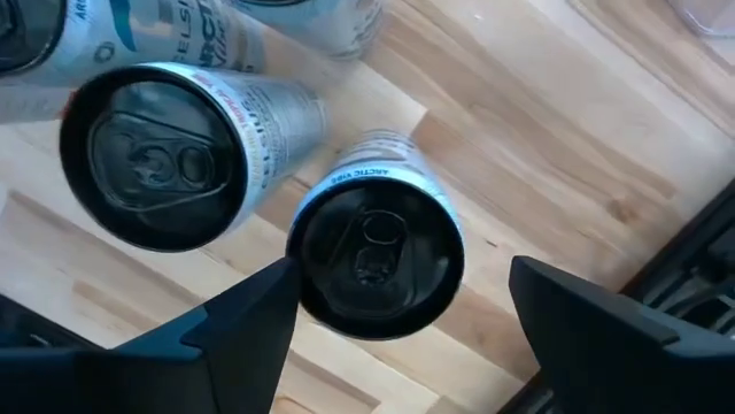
### From where the fingers are now, what move reaches the single upright can at (x=374, y=253)? Give all three directions. Give it in cm. Return JSON. Use signs: + is right and down and forward.
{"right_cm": -1.0, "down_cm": -0.2, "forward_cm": 0.6}

